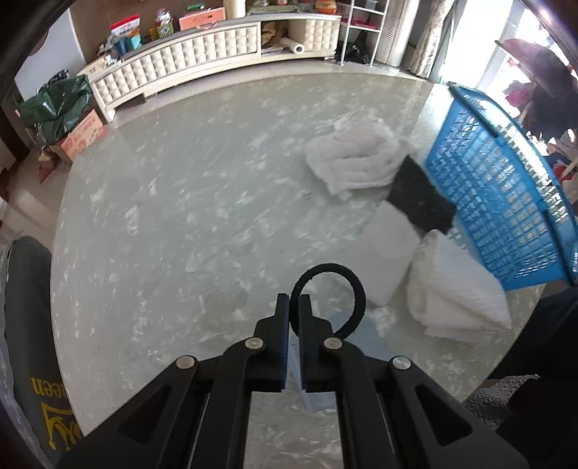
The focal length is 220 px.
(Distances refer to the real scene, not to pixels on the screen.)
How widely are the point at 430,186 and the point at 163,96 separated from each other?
1.475 metres

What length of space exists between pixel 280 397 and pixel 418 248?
7.62 inches

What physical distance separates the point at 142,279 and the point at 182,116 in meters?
0.260

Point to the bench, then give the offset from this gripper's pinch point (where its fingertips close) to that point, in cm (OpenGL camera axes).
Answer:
(180, 216), offset (-11.7, 6.2, -8.1)

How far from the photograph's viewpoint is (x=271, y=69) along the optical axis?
1.104 meters

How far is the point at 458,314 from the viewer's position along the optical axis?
0.493ft

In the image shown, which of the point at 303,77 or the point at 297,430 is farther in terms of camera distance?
the point at 303,77

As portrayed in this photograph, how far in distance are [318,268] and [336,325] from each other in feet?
0.258

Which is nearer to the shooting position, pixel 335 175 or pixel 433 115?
pixel 335 175

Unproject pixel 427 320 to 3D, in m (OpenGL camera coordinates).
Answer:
(0.119, -0.068, -0.158)

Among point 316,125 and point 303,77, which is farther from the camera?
point 303,77

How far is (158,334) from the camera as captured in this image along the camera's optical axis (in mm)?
164

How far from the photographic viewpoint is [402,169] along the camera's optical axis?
9.10 inches

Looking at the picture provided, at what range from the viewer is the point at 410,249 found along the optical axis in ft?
0.671

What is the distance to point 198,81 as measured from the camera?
1.035 meters

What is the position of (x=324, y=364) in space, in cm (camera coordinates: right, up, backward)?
(1.1, -4.2, -6.6)

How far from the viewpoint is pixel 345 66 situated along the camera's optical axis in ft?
3.995

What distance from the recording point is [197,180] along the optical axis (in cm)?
23.0
